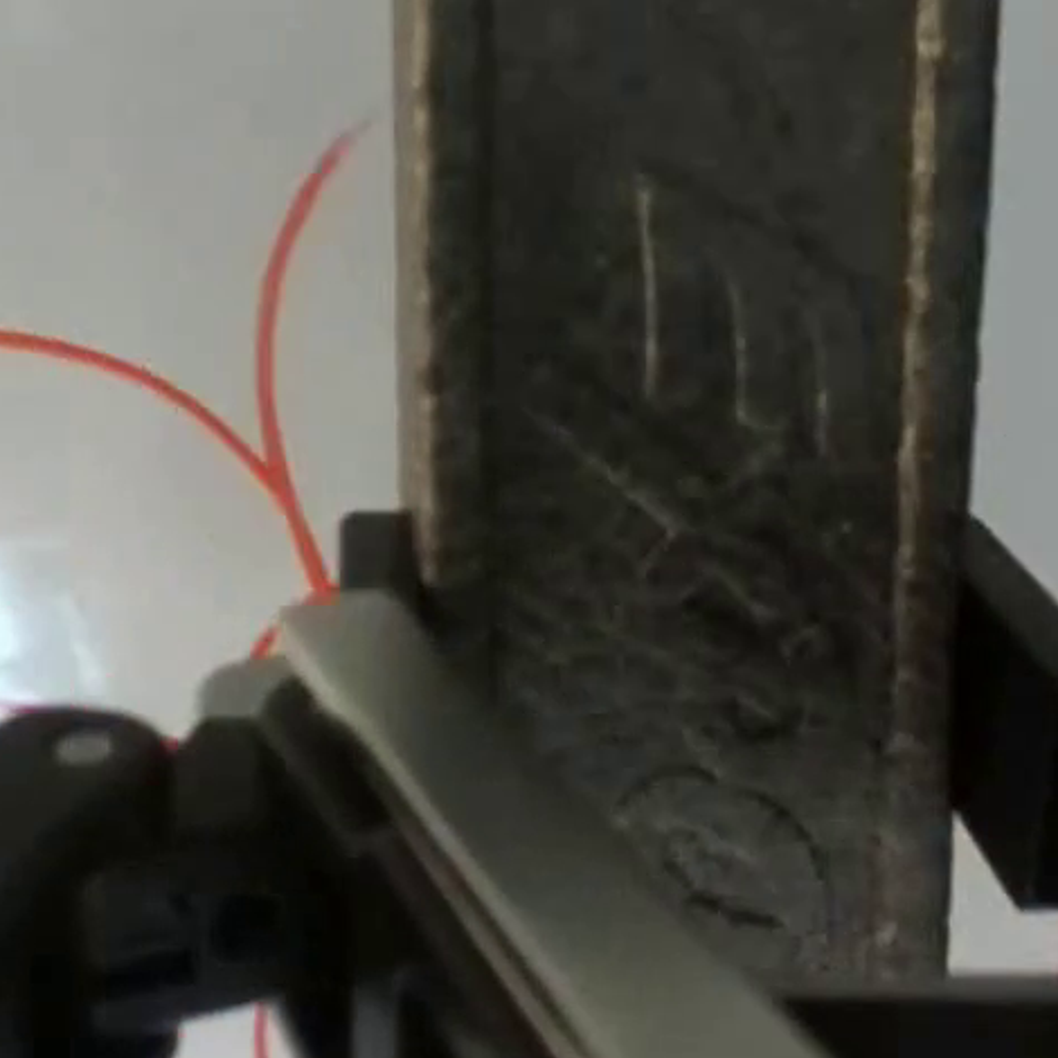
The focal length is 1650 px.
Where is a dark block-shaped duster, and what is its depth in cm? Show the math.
Location: (696, 239)
Edges: (401, 420), (973, 420)
Apparent span = 973 − 401 = 572 px
Actual span ≈ 4.9 cm
Distance = focal length × actual span / apparent span = 1650 × 4.9 / 572 = 14.1 cm
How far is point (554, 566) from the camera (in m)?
0.145
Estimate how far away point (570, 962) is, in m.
0.085
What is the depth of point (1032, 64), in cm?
30.4
